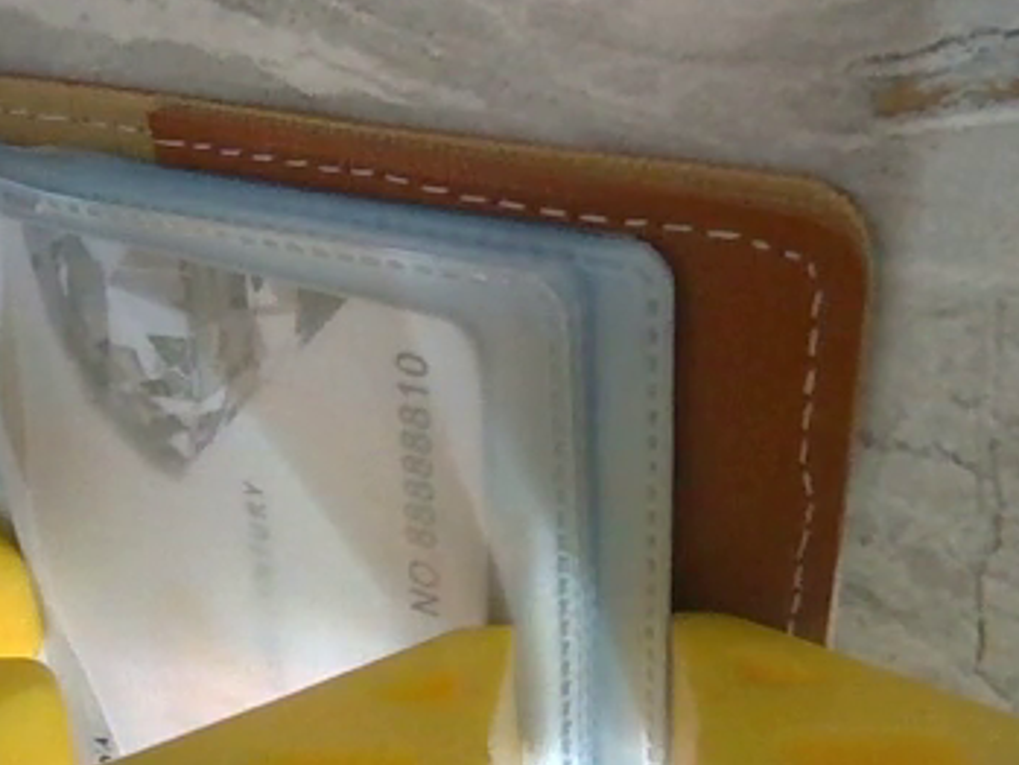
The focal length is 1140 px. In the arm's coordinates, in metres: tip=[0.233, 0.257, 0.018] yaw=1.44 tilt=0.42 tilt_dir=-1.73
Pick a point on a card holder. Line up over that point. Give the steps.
Card holder: pixel (772, 386)
Where the gripper would land: (597, 672)
Error right in the image ≈ 0.012 m
Error up in the image ≈ 0.029 m
Image right, in the arm's axes = (cos(yaw), sin(yaw)) = (cos(1.44), sin(1.44)) = (0.130, 0.991)
Image up, in the arm's axes = (-sin(yaw), cos(yaw)) = (-0.991, 0.130)
Move = error right × image right + error up × image up = 0.012 × (0.130, 0.991) + 0.029 × (-0.991, 0.130) = (-0.027, 0.016) m
Goal = tip + move = (0.233, 0.257) + (-0.027, 0.016) = (0.206, 0.273) m
Distance to move = √((-0.027)² + 0.016²) = 0.031 m
Lined up before the move (within 0.02 m)? 0.031 ≥ 0.02, so no
